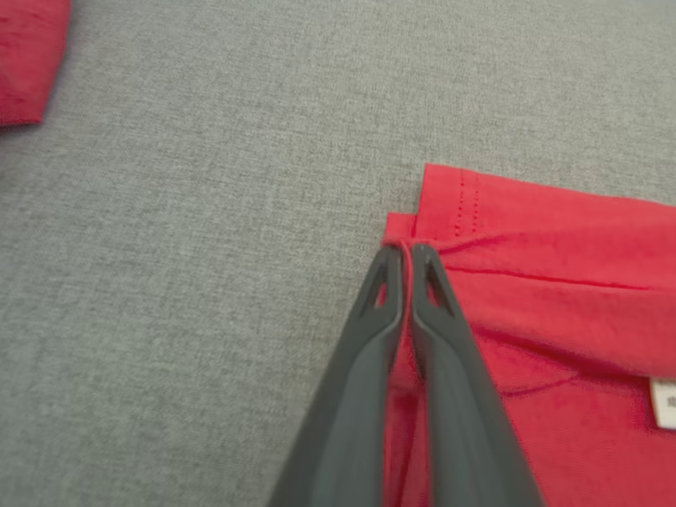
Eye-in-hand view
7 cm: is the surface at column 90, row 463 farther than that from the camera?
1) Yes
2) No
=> 1) Yes
